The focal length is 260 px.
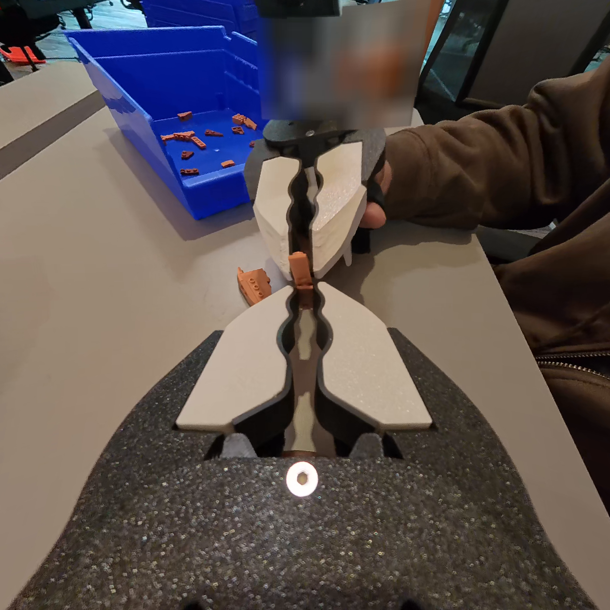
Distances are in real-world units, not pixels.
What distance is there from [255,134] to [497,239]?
44.1 centimetres

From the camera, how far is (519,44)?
0.62m

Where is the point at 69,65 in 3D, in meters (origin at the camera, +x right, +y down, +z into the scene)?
(-0.483, -0.490, 0.524)

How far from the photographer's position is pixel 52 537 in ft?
0.44

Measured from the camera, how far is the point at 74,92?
0.45 metres

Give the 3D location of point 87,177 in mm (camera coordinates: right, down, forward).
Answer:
(-268, -157, 315)

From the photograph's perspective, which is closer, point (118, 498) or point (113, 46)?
point (118, 498)

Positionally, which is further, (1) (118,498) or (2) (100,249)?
(2) (100,249)

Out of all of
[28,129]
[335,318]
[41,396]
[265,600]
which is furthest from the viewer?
[28,129]

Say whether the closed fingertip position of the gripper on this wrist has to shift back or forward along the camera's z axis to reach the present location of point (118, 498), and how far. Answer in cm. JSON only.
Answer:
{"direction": "back", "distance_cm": 9.4}

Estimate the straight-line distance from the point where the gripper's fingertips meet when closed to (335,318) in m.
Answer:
0.05

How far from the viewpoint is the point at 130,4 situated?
9.994 ft

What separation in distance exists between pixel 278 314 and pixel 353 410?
0.05 meters

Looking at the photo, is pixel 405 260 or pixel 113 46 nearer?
pixel 405 260

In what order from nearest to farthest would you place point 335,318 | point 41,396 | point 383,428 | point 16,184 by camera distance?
1. point 383,428
2. point 335,318
3. point 41,396
4. point 16,184

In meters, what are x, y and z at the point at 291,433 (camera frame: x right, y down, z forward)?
(-0.009, 0.087, 0.173)

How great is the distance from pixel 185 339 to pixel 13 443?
111 millimetres

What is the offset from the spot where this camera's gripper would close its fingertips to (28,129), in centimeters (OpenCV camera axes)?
(-39.8, -24.4, 22.4)

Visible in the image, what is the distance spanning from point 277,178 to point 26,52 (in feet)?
10.91

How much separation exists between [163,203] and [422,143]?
29.0 centimetres

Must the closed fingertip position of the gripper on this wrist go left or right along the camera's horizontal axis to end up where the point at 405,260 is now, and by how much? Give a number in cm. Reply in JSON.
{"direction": "right", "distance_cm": 11.2}

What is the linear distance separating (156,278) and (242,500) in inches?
9.30

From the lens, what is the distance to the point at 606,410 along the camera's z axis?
0.582 feet

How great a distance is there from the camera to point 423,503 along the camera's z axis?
4.6 centimetres

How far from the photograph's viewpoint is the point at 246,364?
80 millimetres

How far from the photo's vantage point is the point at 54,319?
0.20 meters

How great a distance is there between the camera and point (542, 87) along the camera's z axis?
0.26 m
